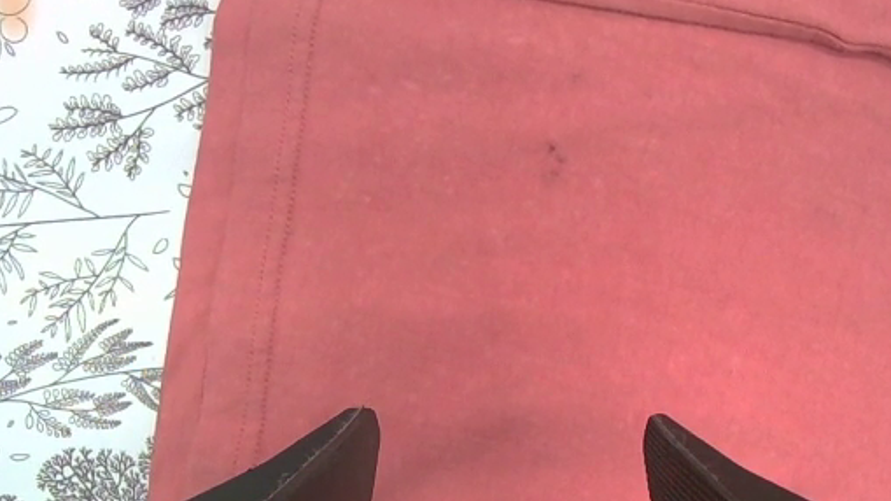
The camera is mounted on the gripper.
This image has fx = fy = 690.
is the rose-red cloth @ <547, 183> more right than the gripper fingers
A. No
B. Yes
B. Yes
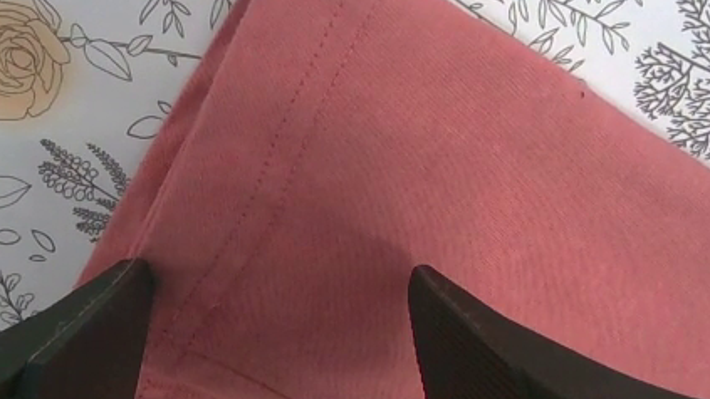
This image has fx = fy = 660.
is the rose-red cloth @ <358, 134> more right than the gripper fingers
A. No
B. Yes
B. Yes
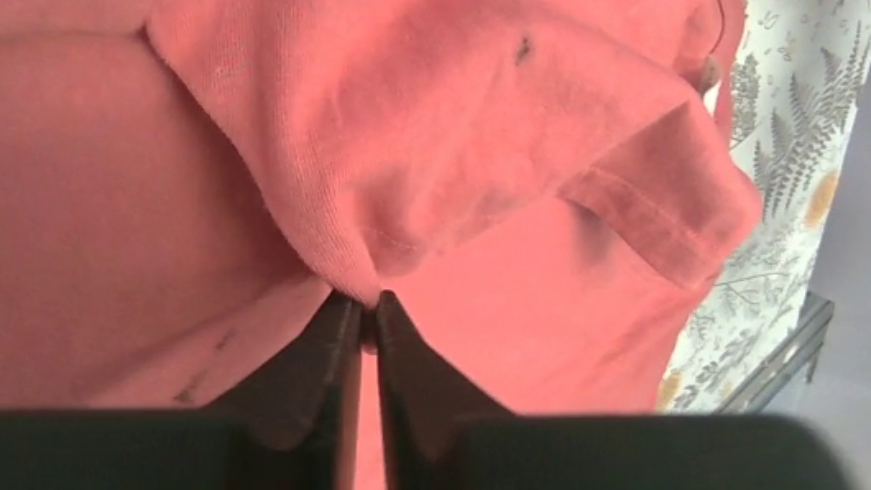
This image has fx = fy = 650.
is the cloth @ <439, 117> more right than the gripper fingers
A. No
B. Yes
B. Yes
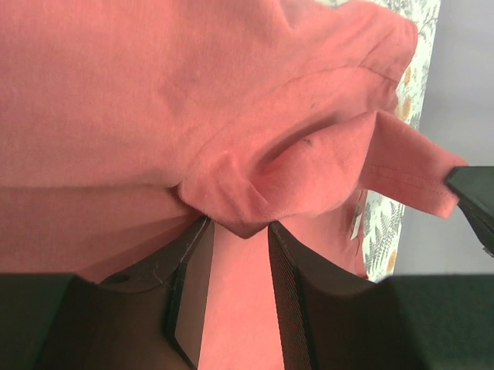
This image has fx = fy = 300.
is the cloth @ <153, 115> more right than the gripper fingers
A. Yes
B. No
B. No
